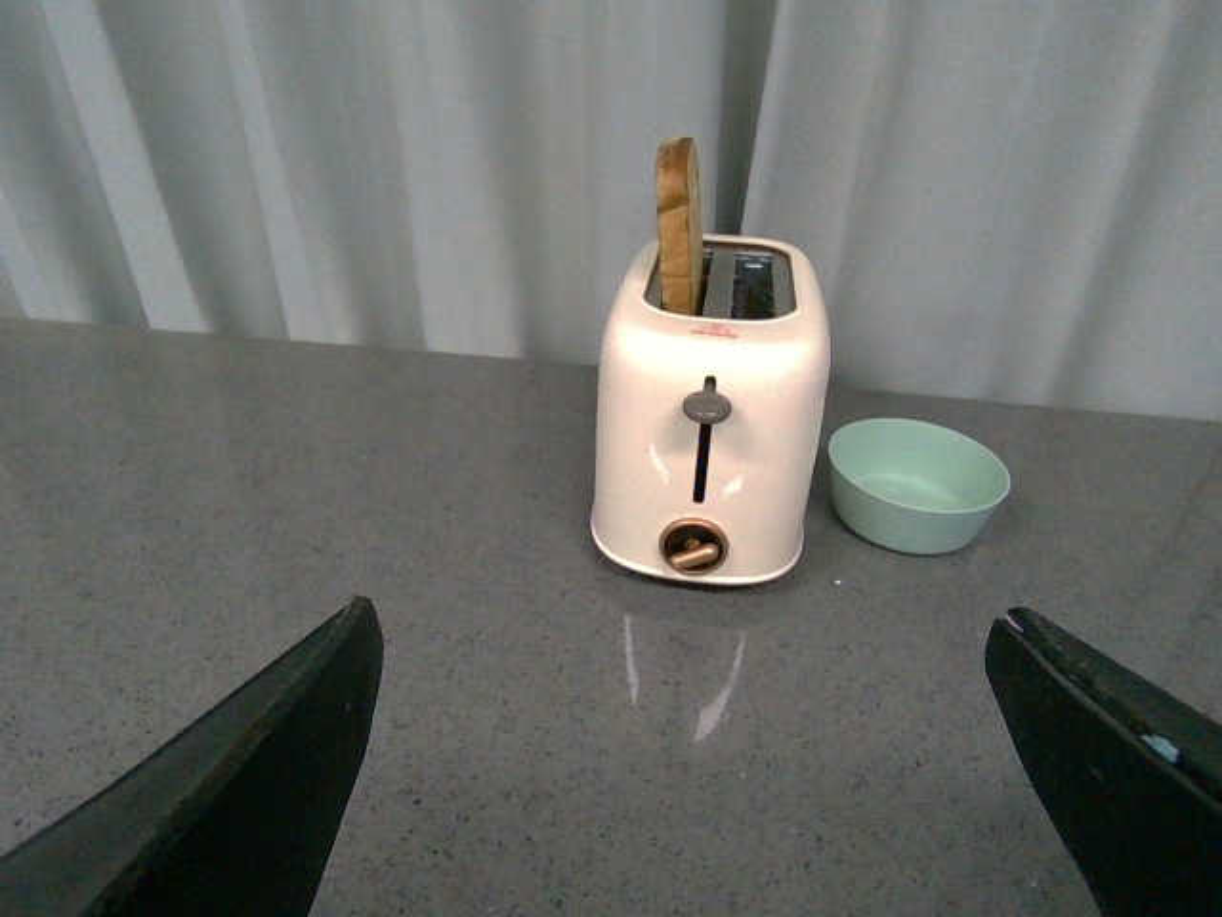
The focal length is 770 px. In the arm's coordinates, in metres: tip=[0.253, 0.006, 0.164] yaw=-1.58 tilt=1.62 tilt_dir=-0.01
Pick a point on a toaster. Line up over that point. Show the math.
Toaster: at (711, 396)
Where the gripper would land: below the image
Error right in the image ≈ 0.043 m
Error up in the image ≈ 0.265 m
Image right, in the arm's axes = (cos(yaw), sin(yaw)) = (cos(-1.58), sin(-1.58)) = (-0.009, -1.000)
Image up, in the arm's axes = (-sin(yaw), cos(yaw)) = (1.000, -0.009)
Move = error right × image right + error up × image up = 0.043 × (-0.009, -1.000) + 0.265 × (1.000, -0.009) = (0.265, -0.045) m
Goal = tip + move = (0.253, 0.006) + (0.265, -0.045) = (0.518, -0.039) m
Length of the move = √(0.265² + (-0.045)²) = 0.269 m
Lined up to begin with (within 0.02 m)? 0.269 ≥ 0.02, so no
